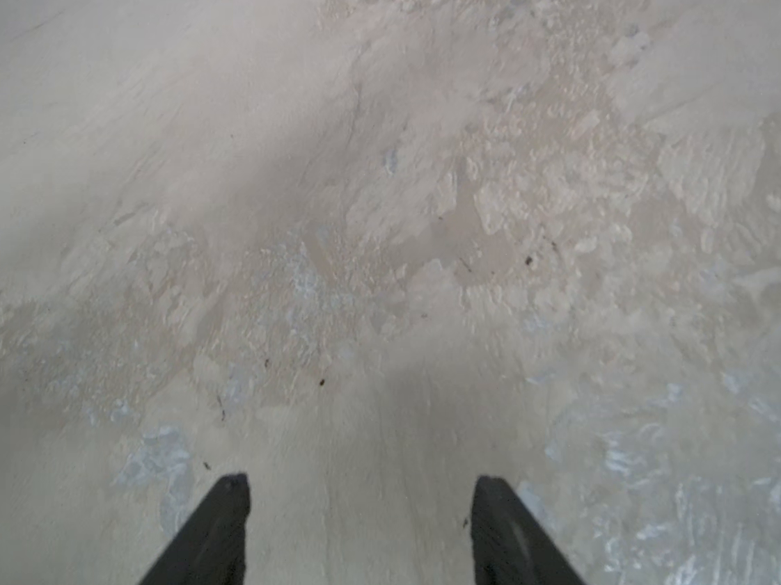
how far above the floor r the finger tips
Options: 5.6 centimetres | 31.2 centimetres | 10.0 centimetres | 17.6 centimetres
5.6 centimetres
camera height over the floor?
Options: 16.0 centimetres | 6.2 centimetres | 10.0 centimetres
16.0 centimetres
